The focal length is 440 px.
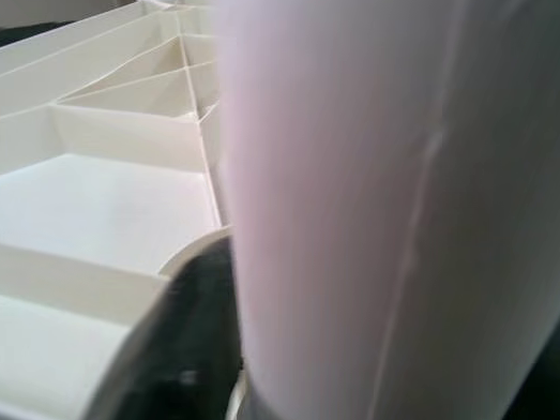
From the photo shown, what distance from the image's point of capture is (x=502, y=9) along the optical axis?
0.121 ft

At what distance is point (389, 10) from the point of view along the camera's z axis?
39 millimetres

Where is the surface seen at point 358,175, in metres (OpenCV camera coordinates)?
(0.009, -0.004, 0.046)

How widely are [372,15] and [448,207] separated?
2.1 cm

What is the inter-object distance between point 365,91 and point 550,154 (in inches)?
0.82

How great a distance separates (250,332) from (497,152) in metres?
0.038

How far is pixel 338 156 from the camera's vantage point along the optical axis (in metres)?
0.046

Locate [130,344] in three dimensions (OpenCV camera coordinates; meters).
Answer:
(-0.022, 0.020, 0.065)

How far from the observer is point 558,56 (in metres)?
0.039

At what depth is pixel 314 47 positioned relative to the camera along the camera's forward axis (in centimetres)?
4.2

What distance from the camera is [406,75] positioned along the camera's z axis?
1.61 inches

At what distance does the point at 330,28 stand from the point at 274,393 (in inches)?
1.82

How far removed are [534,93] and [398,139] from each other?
0.54 inches

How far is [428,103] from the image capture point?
0.042 metres

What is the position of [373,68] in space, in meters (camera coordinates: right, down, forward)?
(0.009, -0.014, 0.041)

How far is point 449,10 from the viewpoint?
37mm

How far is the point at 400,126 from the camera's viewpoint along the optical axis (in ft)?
0.141
